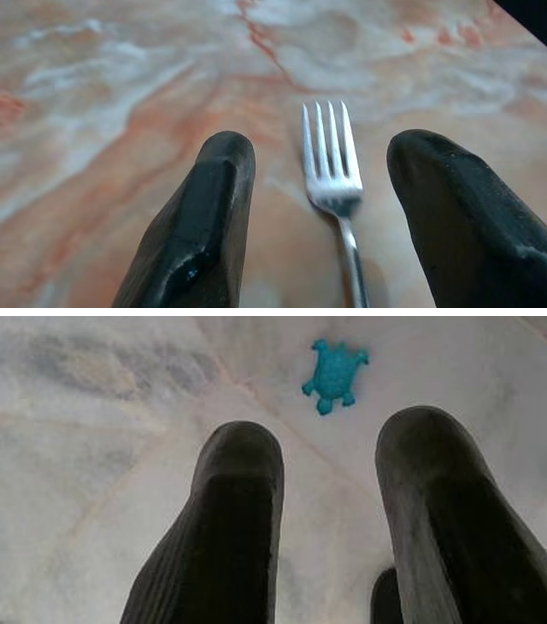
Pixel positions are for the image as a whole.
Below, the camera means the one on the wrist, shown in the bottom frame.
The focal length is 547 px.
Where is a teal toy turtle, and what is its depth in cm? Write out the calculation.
Position in the image: (334, 374)
Edge pixels: (325, 414), (343, 344)
Span in pixels = sqrt((343 - 325)**2 + (414 - 344)**2) = 72 px
Real span ~ 8.5 cm
Distance from the camera = focal length * real span / span in pixels = 547 * 8.5 / 72 = 64.6 cm
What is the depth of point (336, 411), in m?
0.629
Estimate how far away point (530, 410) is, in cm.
62.0
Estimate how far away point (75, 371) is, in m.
0.668
